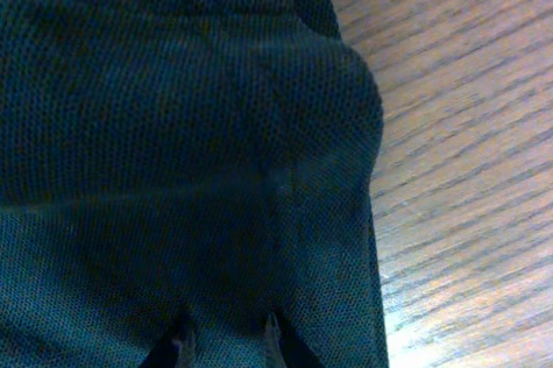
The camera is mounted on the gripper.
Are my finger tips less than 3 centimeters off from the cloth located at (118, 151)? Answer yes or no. no
